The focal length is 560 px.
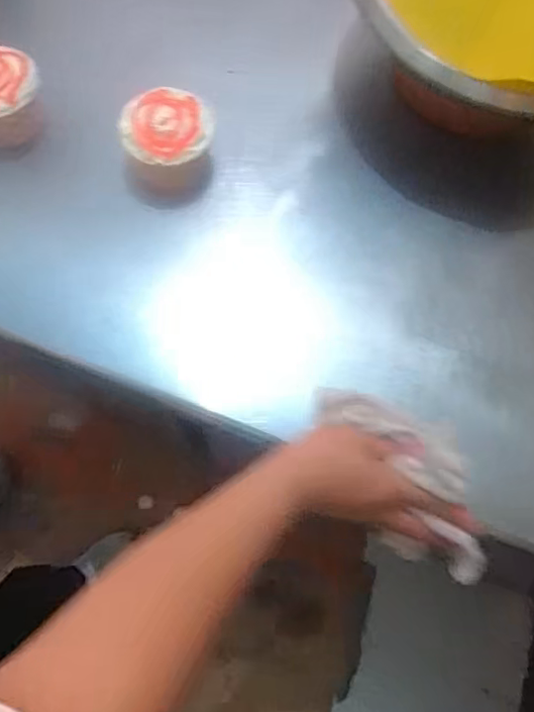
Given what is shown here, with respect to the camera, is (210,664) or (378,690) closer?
(210,664)

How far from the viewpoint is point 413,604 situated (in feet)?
4.362

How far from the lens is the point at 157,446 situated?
1256 mm

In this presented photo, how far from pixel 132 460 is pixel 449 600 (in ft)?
2.449

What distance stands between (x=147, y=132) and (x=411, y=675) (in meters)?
1.235

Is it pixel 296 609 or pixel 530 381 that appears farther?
pixel 296 609

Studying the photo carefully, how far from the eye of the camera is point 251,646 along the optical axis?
1.147m

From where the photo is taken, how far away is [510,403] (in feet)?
1.570

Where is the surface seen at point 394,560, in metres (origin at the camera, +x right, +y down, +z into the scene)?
(0.290, 0.455, 1.370)

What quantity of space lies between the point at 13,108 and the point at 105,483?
930mm

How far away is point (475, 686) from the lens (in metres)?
1.207

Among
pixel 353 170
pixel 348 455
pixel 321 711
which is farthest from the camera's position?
pixel 321 711

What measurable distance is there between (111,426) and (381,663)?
2.513 feet

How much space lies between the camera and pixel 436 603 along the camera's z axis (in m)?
1.310

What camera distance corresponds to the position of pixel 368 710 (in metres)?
1.268

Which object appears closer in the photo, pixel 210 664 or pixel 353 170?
pixel 353 170

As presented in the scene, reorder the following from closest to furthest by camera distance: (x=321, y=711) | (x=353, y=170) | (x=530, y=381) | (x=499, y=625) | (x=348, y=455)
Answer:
(x=348, y=455) < (x=530, y=381) < (x=353, y=170) < (x=321, y=711) < (x=499, y=625)

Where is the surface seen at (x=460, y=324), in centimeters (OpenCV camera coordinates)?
(16.9, -3.0, 49.5)

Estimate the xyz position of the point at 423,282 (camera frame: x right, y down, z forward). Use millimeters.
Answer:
(141, -70, 507)

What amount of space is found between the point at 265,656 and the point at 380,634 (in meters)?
0.319

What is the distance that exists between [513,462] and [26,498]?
3.399ft

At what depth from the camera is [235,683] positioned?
3.700 feet

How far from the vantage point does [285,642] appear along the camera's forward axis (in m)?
1.139
